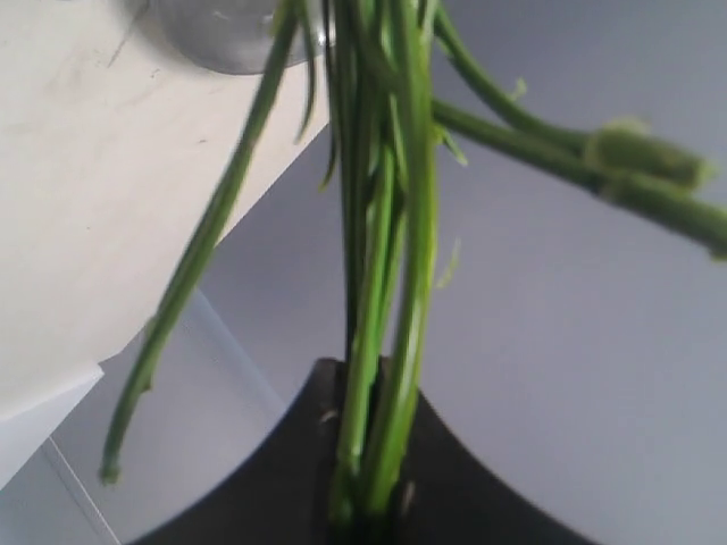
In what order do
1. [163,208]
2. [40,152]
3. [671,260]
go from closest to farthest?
[40,152], [163,208], [671,260]

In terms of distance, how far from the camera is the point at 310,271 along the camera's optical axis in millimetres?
883

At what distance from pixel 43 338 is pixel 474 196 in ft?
1.76

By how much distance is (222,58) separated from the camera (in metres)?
0.34

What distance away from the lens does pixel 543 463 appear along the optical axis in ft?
2.71

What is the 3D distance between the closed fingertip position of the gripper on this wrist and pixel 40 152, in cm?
28.1

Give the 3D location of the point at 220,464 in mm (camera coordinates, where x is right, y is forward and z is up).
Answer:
(-264, 1056, -402)

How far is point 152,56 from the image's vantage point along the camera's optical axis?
316 mm

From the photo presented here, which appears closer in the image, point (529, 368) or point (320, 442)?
point (320, 442)

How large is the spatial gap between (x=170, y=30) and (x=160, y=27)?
1.3cm

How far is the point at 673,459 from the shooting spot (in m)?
0.76

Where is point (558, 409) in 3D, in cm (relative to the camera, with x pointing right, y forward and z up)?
(27.8, 79.9, -22.6)

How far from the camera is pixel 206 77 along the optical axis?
0.37 meters

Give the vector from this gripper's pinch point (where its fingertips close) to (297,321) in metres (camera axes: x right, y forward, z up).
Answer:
(-0.106, 0.796, -0.085)

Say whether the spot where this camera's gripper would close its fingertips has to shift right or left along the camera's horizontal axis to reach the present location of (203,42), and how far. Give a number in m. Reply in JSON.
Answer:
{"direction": "left", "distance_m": 0.088}

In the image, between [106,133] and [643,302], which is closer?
[106,133]

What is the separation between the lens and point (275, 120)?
493 mm

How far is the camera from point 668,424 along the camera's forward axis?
29.69 inches

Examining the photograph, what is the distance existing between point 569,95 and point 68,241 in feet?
1.92

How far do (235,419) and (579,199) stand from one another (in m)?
0.69

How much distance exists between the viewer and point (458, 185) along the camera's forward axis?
773 mm

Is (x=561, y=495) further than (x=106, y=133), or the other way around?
(x=561, y=495)

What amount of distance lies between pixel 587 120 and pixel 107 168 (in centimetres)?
56.7

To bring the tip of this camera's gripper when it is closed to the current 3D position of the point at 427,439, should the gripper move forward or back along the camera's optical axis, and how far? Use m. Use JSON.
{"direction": "back", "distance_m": 0.036}

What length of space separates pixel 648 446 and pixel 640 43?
526 mm

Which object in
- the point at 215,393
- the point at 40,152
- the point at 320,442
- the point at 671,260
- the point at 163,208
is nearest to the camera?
the point at 320,442

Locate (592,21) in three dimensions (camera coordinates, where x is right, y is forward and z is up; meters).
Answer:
(0.275, 0.675, 0.274)
